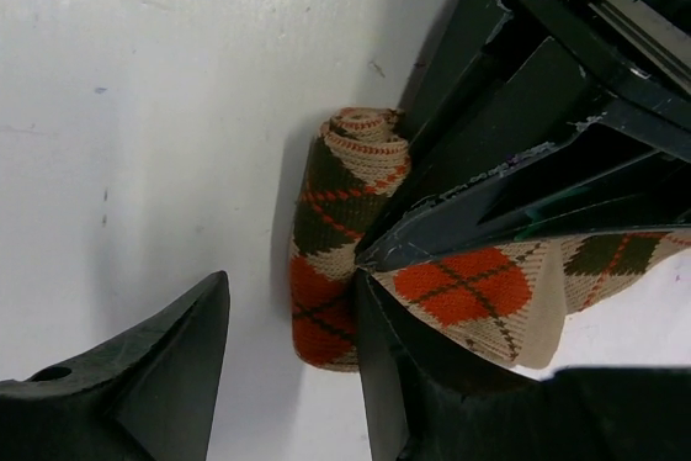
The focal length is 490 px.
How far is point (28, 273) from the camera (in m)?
0.14
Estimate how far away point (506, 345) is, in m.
0.17
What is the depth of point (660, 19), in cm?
8.2
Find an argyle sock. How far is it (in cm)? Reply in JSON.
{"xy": [359, 160], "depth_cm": 12.8}
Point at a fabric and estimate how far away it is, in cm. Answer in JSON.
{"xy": [500, 300], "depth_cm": 16.9}
